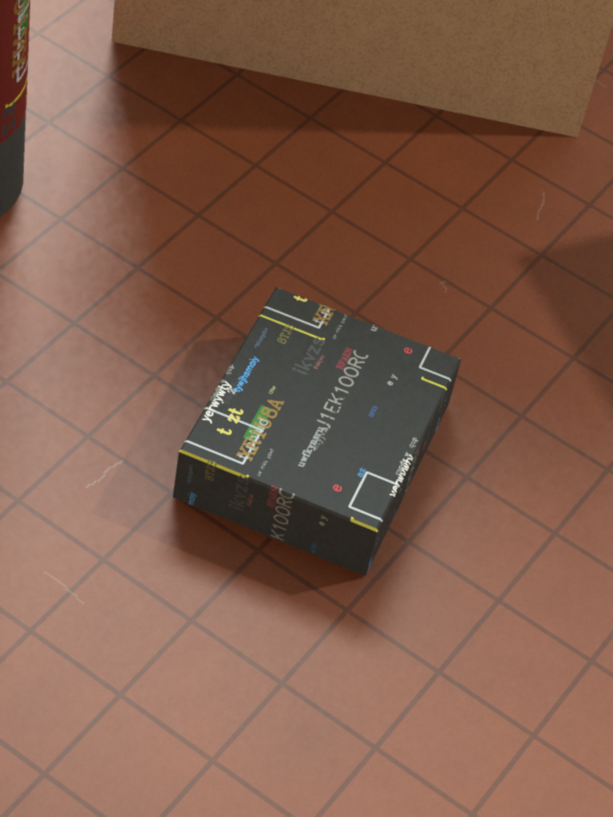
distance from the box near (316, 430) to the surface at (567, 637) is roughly 11 cm
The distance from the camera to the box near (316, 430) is 74 cm.
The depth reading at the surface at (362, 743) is 70 cm.
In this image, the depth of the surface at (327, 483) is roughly 73 cm.
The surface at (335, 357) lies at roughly 77 cm from the camera.
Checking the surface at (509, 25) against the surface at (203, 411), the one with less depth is the surface at (203, 411).
